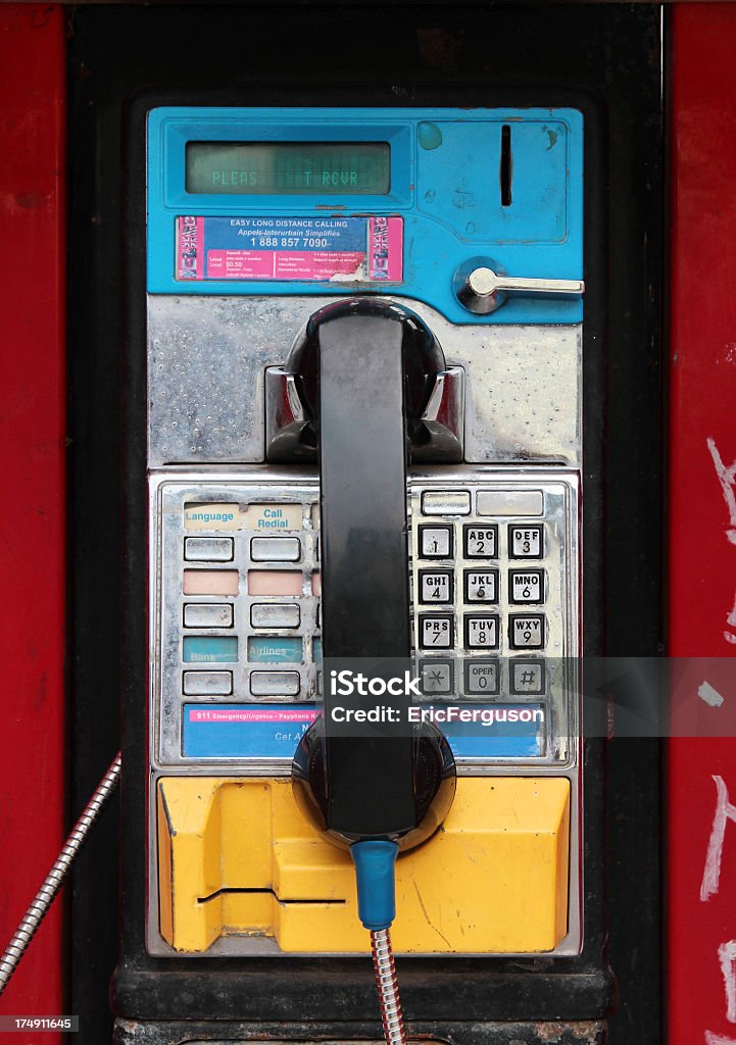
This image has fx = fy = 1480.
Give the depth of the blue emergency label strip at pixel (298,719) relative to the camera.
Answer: 62.8 cm.
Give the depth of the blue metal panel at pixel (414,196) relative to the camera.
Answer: 63.7 cm.
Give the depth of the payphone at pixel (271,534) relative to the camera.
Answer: 62.4 cm.
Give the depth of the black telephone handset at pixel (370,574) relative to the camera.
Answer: 57.8 cm.
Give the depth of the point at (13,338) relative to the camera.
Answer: 67.6 cm.
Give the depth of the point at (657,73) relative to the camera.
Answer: 65.2 cm.
